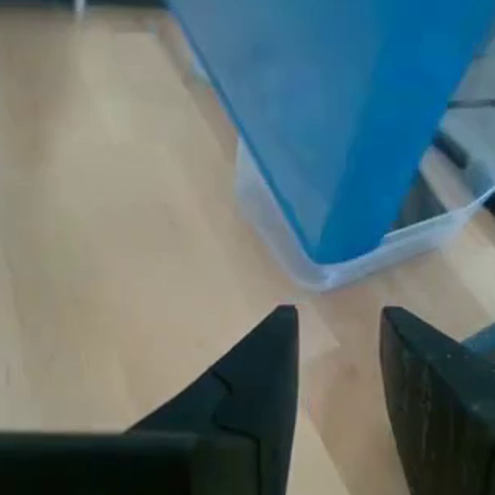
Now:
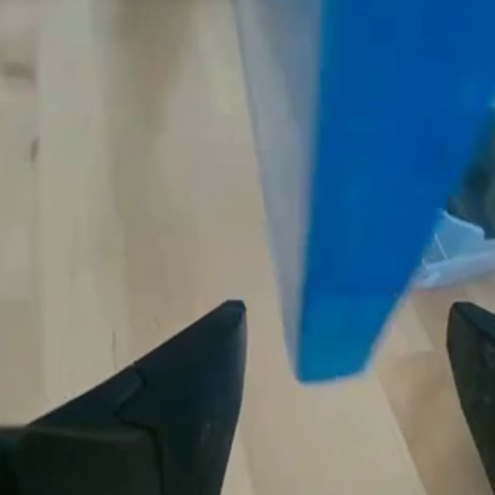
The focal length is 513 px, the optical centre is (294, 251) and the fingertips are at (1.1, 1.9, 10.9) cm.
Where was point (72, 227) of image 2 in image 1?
out of view
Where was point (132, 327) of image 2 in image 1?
[25, 363]
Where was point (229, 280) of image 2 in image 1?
[125, 302]
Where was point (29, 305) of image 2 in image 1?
out of view
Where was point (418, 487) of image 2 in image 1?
[340, 486]
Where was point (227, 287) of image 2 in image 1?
[126, 311]
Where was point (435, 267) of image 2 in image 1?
[334, 268]
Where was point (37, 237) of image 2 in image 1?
out of view
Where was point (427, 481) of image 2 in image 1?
[348, 478]
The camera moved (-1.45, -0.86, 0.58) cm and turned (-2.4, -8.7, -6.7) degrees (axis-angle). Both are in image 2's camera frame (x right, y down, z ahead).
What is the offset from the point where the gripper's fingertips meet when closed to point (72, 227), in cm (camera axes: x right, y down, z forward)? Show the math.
Same point in image 1: out of view, so can't triangulate
Depth ≈ 32.5 cm
Right of the camera = (x − centre x) × depth ÷ focal length = (72 − 294) × 32.5 ÷ 513 = -14.1 cm
Down from the camera = (y − centre y) × depth ÷ focal length = (227 − 251) × 32.5 ÷ 513 = -1.5 cm
From the fingertips = (right, down, depth) − fingertips = (-14.1, -1.5, 32.5) − (1.1, 1.9, 10.9) = (-15.2, -3.4, 21.6) cm
Between the fingers? no
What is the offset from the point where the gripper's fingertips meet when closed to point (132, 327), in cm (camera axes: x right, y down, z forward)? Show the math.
Same point in image 1: (25, 363)
Lens distortion: small, but there's too little parallax to triangulate reliably
Depth ≈ 29.3 cm
Right of the camera = (x − centre x) × depth ÷ focal length = (132 − 294) × 29.3 ÷ 513 = -9.3 cm
Down from the camera = (y − centre y) × depth ÷ focal length = (327 − 251) × 29.3 ÷ 513 = 4.3 cm
From the fingertips = (right, down, depth) − fingertips = (-9.3, 4.3, 29.3) − (1.1, 1.9, 10.9) = (-10.4, 2.4, 18.4) cm
Between the fingers? no
